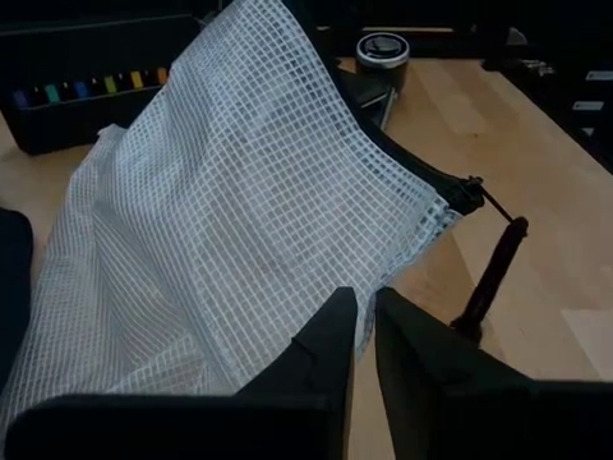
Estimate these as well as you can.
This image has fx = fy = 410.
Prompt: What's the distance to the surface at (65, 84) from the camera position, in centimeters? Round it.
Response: 36cm, roughly.

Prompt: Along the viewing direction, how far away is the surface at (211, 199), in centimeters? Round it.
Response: 16cm, roughly.

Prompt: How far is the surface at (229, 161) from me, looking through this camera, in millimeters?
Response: Depth: 164mm.

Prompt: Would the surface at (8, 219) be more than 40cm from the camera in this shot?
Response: No

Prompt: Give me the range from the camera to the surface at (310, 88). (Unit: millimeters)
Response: Somewhere near 156mm.

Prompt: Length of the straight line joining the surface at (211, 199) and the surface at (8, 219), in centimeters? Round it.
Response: Approximately 21cm.

